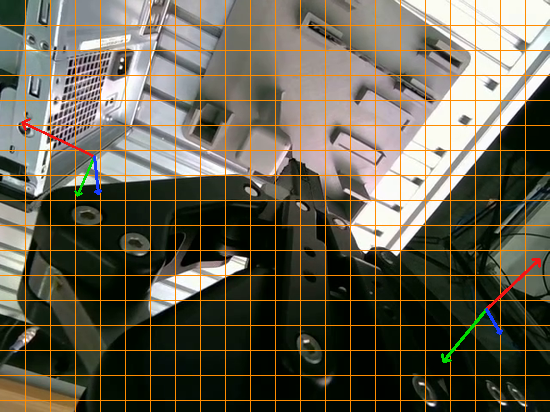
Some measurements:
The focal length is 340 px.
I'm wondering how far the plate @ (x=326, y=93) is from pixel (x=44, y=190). around 25.3cm
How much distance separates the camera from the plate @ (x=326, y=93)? around 33.5cm
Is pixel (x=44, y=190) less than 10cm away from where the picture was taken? no
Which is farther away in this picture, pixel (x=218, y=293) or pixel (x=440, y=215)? pixel (x=440, y=215)
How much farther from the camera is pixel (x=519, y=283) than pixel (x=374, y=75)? around 99.7cm
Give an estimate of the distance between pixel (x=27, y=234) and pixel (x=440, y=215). around 132.0cm
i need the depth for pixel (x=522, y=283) around 132.1cm
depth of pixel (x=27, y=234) around 43.2cm
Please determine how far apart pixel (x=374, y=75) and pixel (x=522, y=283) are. around 139.9cm
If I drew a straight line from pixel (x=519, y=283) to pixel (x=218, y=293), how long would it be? around 160.8cm
